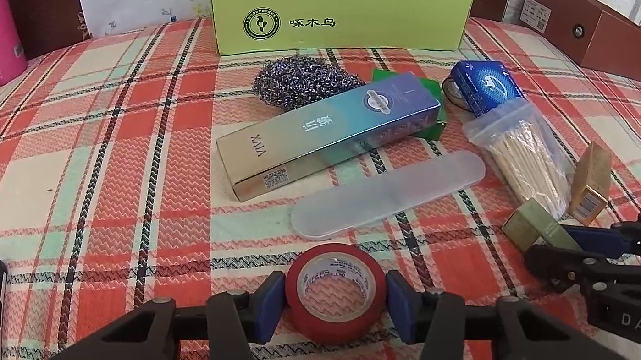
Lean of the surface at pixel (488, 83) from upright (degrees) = 72
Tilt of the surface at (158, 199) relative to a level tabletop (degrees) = 0
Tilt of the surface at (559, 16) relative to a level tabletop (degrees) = 89
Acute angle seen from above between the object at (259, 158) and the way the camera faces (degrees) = 63
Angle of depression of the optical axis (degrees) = 48
